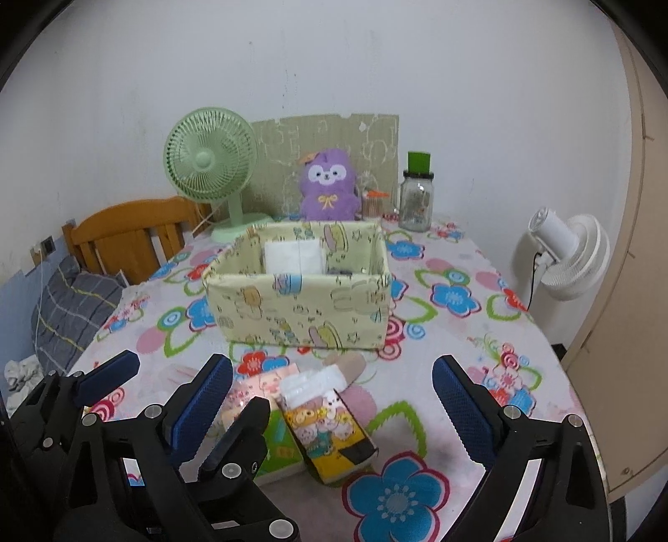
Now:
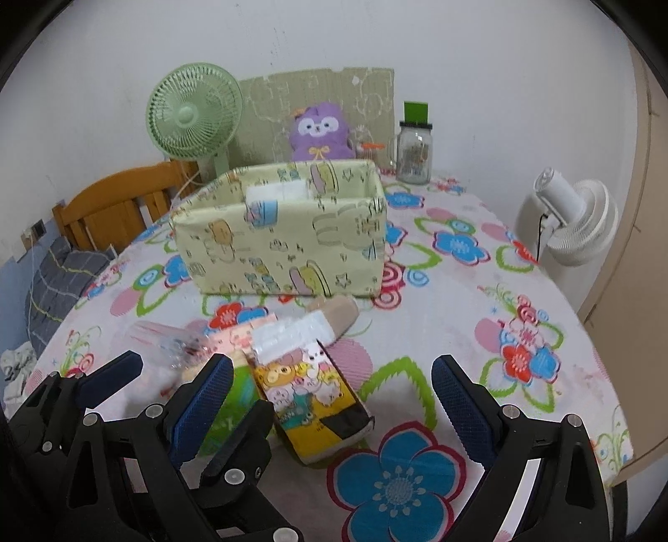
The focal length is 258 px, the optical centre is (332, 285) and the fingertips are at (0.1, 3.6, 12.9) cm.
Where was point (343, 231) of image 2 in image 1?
[356, 300]
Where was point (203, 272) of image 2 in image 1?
[231, 325]
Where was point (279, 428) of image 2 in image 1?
[305, 456]
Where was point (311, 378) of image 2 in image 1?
[330, 419]
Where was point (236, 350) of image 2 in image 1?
[265, 395]
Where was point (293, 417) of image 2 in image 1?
[317, 449]
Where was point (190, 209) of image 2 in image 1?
[220, 270]
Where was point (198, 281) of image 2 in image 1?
[226, 331]
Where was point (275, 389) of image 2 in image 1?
[302, 428]
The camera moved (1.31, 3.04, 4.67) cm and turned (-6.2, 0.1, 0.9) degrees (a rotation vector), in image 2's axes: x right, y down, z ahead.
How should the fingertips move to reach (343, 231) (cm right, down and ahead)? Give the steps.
Match in image 1: (356, 300)
Lens distortion: small
Corrected for the turn = (356, 300) rotated by (6.2, -0.1, -0.9) degrees = (356, 272)
Shift in y = 272 − 231 = 41 px
Pixels from centre = 272 − 285 = -13 px
Depth = (focal length × move down − pixels from centre × move ahead) ÷ shift = (258 × 3.04 − (-13) × 4.67) ÷ 41 = (784.32 − (-60.71)) ÷ 41 = 845.03 ÷ 41 = 20.6 cm
Right of the camera ≈ 1.0 cm
Down from the camera ≈ -4.4 cm
Offset = (right, down, depth) − fingertips = (1.0, -4.4, 20.6) − (0.1, 3.6, 12.9) = (0.9, -8.0, 7.7) cm
If I closed now, would that point be between the fingertips? no
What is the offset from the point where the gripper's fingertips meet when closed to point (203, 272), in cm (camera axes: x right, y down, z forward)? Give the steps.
Match in image 1: (231, 325)
Lens distortion: too large to triangulate
Estimated depth ≈ 23.5 cm
Right of the camera ≈ -12.9 cm
Down from the camera ≈ -1.3 cm
Offset = (right, down, depth) − fingertips = (-12.9, -1.3, 23.5) − (0.1, 3.6, 12.9) = (-13.0, -4.9, 10.6) cm
If I closed now, would that point be between the fingertips? no
